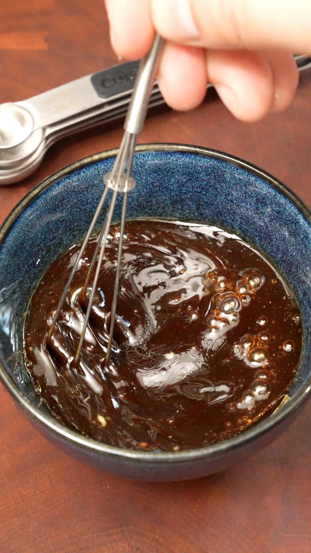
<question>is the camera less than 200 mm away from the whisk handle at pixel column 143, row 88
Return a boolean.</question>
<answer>False</answer>
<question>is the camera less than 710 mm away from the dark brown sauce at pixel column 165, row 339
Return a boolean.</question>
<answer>True</answer>
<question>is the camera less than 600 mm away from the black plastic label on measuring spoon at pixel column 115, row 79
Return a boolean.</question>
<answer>True</answer>
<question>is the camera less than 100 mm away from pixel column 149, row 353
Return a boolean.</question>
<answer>False</answer>
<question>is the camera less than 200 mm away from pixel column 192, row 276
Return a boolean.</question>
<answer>False</answer>
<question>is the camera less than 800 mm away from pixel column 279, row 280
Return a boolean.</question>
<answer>True</answer>
